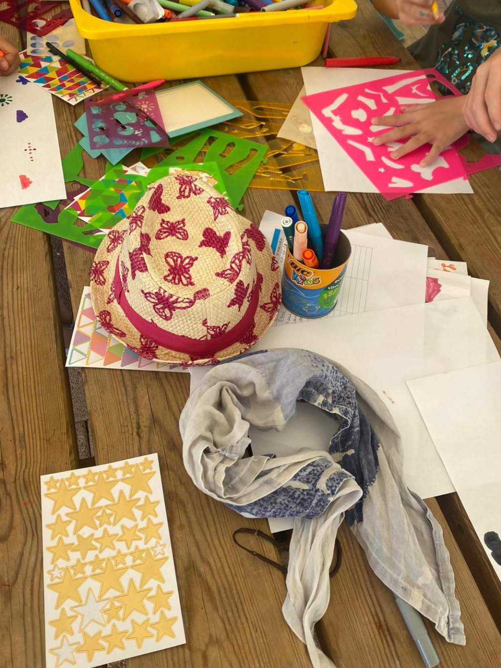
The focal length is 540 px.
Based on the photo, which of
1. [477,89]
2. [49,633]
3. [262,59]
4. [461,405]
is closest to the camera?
[49,633]

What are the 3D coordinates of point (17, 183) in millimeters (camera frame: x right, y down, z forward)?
(-321, -208, 748)

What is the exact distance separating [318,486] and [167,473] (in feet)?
0.51

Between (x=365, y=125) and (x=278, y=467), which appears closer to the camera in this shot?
(x=278, y=467)

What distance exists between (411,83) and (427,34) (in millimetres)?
395

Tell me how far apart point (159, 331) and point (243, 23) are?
533 mm

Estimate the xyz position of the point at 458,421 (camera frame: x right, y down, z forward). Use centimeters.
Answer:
(24, 10, 61)

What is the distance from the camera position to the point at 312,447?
0.58 m

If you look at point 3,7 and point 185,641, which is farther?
point 3,7

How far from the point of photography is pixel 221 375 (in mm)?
565

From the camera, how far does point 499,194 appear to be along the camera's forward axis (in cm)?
81

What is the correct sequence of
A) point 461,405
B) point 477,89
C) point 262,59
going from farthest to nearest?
1. point 262,59
2. point 477,89
3. point 461,405

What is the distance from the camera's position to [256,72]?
36.3 inches

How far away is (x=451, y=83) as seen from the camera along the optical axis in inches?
38.5

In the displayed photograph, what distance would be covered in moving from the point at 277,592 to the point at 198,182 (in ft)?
1.36

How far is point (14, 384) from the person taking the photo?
60cm

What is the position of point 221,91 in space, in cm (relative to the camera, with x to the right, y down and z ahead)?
(-5, -40, 88)

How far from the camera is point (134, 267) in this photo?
0.53 meters

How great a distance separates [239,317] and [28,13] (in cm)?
76

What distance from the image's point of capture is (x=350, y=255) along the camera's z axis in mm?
614

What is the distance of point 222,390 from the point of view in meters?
0.56

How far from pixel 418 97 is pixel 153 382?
0.67 meters
